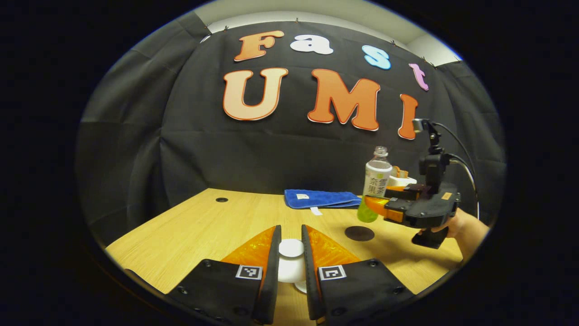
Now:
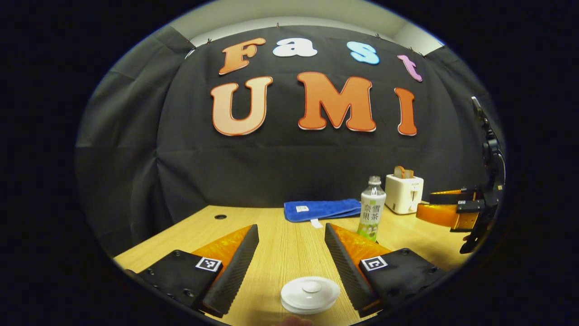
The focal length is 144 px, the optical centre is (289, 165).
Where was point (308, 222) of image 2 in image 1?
[308, 209]
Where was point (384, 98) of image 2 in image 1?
[390, 102]
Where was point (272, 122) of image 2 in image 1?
[283, 111]
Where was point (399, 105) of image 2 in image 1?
[402, 110]
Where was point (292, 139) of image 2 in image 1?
[300, 129]
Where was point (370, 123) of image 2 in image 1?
[373, 123]
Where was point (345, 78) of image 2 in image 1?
[356, 78]
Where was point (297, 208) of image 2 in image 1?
[298, 196]
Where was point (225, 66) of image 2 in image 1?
[241, 54]
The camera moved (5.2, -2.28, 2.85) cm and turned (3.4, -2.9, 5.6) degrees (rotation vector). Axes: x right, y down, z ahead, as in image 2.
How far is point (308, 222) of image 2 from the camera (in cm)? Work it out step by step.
Match in image 1: (308, 209)
Lens distortion: too large to triangulate
Estimated depth ≈ 53.2 cm
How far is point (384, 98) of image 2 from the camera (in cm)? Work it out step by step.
Match in image 1: (390, 102)
Lens distortion: too large to triangulate
Estimated depth ≈ 51.3 cm
